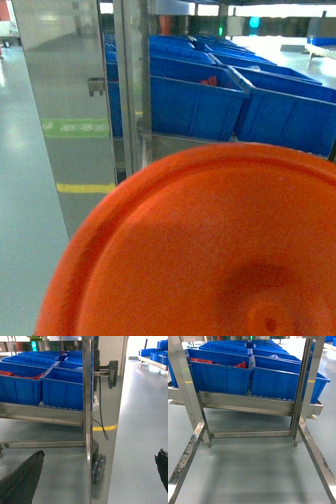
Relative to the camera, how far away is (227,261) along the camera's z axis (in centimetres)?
8.4

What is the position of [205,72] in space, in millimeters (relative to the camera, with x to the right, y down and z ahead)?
(142, -366, 1087)

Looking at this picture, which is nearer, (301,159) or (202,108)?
(301,159)

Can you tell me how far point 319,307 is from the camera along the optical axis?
7.7cm

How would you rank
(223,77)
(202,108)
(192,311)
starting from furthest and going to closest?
(223,77) > (202,108) > (192,311)

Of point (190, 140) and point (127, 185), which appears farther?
point (190, 140)

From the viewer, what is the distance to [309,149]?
0.929m

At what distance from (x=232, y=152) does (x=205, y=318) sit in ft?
0.173

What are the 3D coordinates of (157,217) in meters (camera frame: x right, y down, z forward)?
(-0.003, 0.016, 0.088)

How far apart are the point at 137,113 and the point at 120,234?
0.636 m

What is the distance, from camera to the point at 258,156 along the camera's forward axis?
0.318 ft

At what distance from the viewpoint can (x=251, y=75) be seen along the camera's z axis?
43.94 inches

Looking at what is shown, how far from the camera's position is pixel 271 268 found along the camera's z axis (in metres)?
0.083

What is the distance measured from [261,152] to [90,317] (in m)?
0.074

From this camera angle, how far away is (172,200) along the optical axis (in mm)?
91

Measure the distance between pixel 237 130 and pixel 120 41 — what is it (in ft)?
1.455

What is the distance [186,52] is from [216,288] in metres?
1.537

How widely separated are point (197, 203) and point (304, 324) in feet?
0.147

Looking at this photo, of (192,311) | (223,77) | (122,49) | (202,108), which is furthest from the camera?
(223,77)

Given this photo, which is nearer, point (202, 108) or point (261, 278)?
point (261, 278)

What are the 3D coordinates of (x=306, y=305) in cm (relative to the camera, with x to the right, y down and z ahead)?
(3.9, 3.9, 7.7)

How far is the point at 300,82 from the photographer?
1.133 meters

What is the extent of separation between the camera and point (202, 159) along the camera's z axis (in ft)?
0.317
